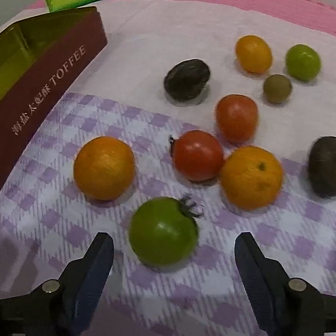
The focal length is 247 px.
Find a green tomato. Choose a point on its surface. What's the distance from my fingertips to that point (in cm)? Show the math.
Where the fingertips would meet: pixel (178, 239), depth ≈ 12.9 cm
Green tomato: pixel (163, 236), depth ≈ 11.4 cm
Forward = object depth - fingertip depth = 11.4 - 12.9 = -1.5 cm
Right of the fingertips ≈ -0.7 cm
Down from the fingertips ≈ -0.6 cm
Distance = √(forward² + right² + down²) = √((-1.5)² + (-0.7)² + (-0.6)²) = 1.8 cm
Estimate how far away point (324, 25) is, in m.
0.275
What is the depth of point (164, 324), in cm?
11.7
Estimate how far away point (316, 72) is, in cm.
19.1
